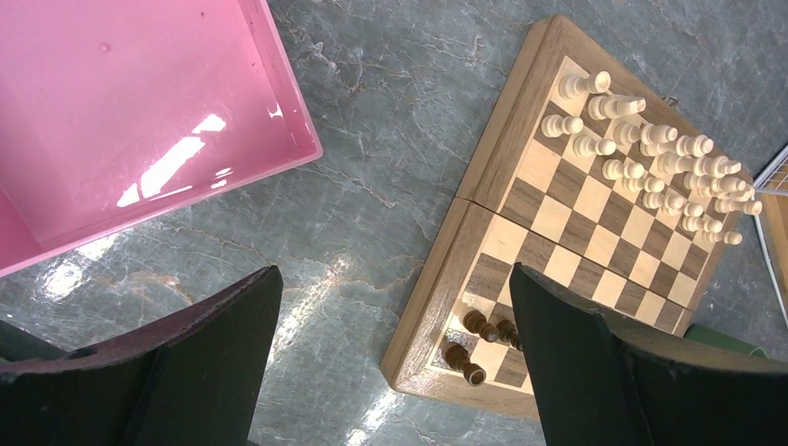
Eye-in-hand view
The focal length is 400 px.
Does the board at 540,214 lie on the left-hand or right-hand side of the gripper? Right
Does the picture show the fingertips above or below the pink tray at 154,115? Below
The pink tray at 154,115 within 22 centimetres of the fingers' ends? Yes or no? Yes
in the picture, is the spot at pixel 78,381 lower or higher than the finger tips Lower
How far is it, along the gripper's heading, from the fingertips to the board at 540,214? 114 millimetres
